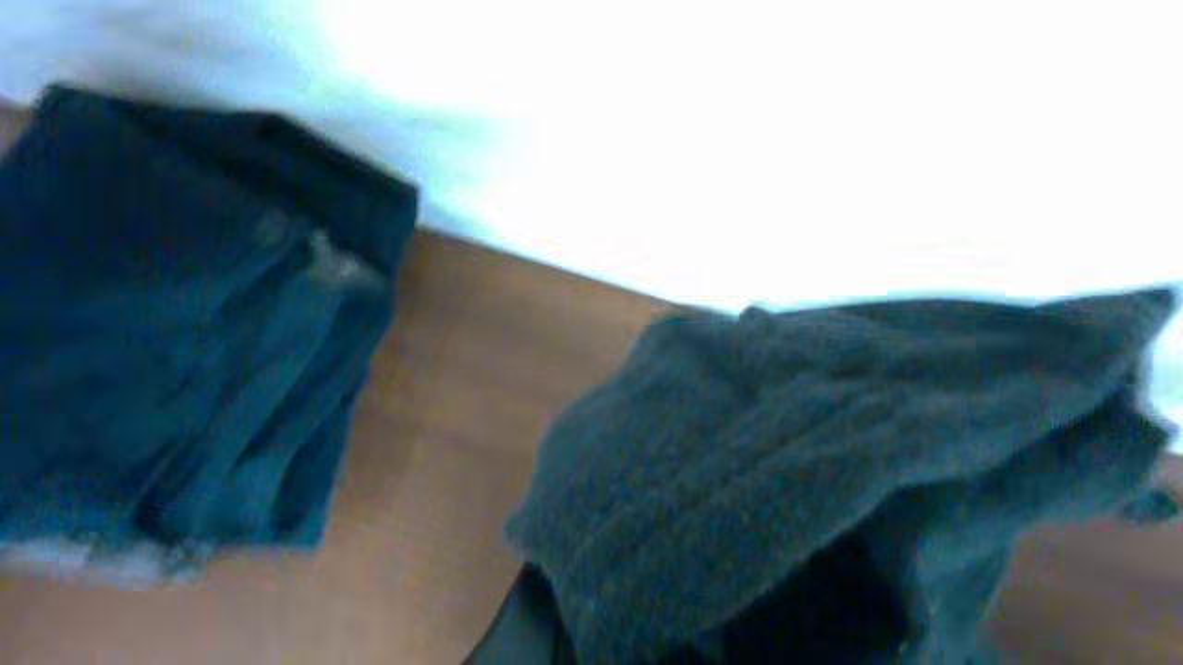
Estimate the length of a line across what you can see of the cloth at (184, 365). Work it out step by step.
Physical size ≈ 30.0 cm
Edges: (157, 574), (218, 113)
Apparent size = √((218 − 157)² + (574 − 113)²) = 465 px
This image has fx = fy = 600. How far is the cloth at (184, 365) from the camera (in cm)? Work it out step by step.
Distance from the camera = focal length × physical size ÷ apparent size = 600 × 30.0 ÷ 465 = 38.7 cm
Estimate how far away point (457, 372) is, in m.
0.434
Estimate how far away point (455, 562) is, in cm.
37.9
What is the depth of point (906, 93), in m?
0.276
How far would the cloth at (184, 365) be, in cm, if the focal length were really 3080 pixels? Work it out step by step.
Distance from the camera = focal length × physical size ÷ apparent size = 3080 × 30.0 ÷ 465 = 198.7 cm
